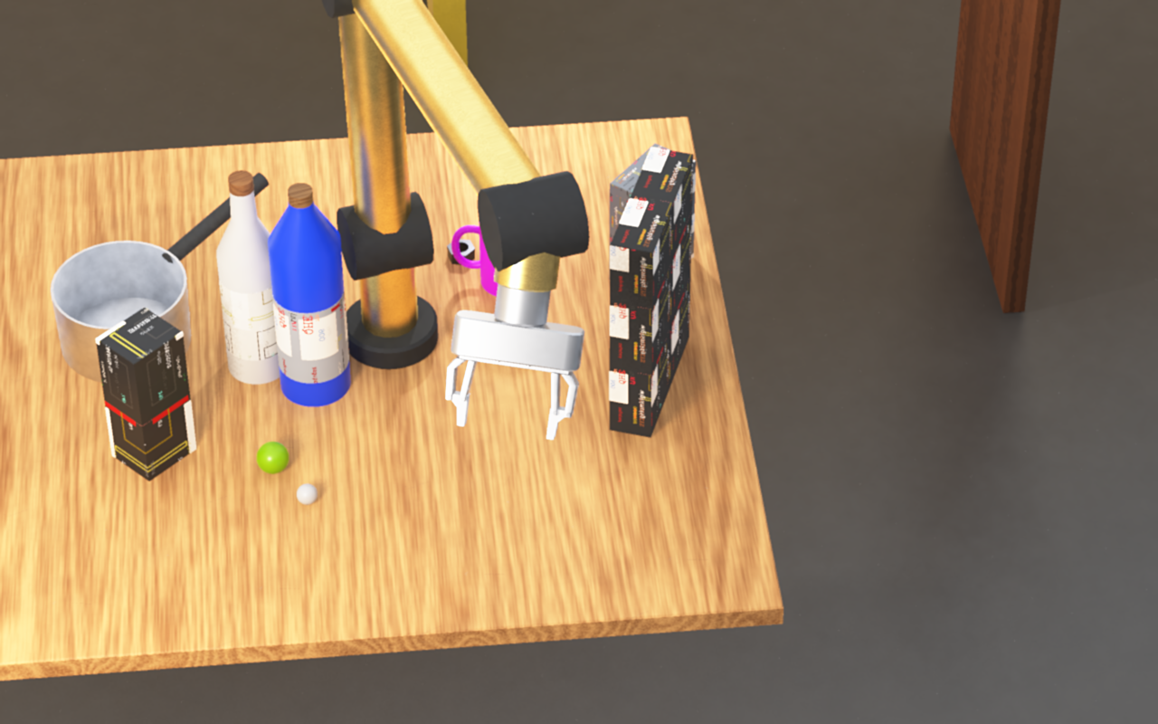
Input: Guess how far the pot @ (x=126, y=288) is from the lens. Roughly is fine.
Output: Its depth is about 4.1 meters.
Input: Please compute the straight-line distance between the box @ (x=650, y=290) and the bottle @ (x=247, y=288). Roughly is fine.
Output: Somewhere around 0.5 meters.
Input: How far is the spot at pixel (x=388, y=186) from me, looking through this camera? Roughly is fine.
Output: It's roughly 3.9 meters from the lens.
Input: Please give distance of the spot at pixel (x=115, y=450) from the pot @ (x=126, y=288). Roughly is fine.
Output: Looks like 0.3 meters.
